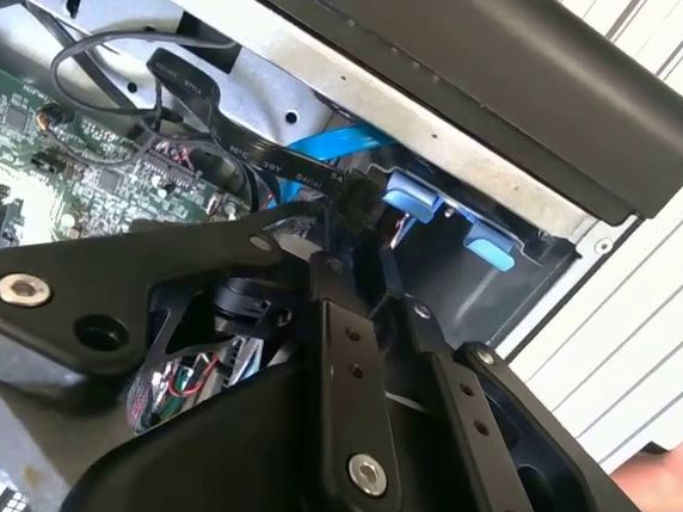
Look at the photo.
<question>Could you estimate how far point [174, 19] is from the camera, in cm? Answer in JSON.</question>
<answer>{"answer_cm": 17.7}</answer>
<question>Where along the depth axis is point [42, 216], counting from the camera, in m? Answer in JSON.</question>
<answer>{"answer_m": 0.297}</answer>
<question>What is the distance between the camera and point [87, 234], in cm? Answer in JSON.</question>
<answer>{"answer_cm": 30.3}</answer>
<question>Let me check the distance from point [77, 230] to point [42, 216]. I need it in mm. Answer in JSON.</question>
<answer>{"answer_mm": 24}</answer>
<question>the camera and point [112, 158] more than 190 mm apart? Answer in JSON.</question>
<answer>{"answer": true}</answer>
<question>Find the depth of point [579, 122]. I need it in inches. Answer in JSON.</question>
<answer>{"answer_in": 4.9}</answer>
